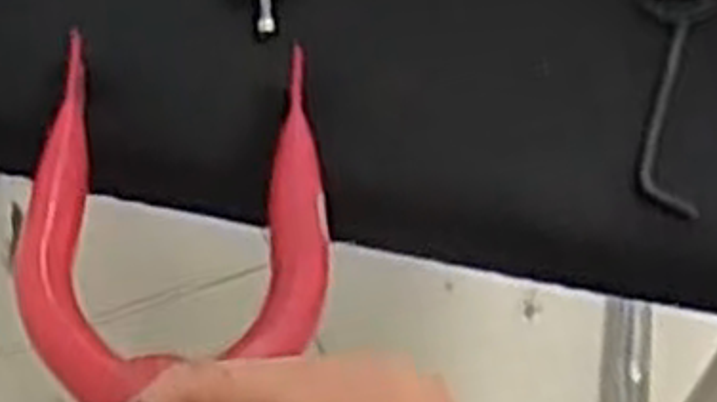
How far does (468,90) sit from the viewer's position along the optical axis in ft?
2.169

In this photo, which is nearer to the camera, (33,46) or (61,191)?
(61,191)

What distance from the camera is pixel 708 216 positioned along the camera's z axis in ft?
2.184

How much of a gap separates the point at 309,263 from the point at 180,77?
14.7cm

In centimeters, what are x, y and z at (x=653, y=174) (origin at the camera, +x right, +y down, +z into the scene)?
(13.2, -1.2, 66.8)

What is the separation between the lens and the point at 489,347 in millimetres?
1145

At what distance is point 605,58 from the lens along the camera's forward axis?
26.77 inches

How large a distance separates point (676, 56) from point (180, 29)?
0.236 meters

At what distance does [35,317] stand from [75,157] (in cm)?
8.7

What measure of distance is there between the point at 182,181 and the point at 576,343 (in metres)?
0.547

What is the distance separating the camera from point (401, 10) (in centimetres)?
67.6

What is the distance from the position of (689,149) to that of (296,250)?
0.693 feet

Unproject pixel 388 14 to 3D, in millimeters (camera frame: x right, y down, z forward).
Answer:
(14, -87, 674)

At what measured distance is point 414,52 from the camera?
2.182 feet

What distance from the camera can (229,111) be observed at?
0.664 meters

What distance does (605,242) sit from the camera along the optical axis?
2.175 feet

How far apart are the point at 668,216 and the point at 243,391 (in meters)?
0.390

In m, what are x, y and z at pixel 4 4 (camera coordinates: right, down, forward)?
(-0.167, -0.093, 0.668)

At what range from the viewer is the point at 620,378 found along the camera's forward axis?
3.633 ft
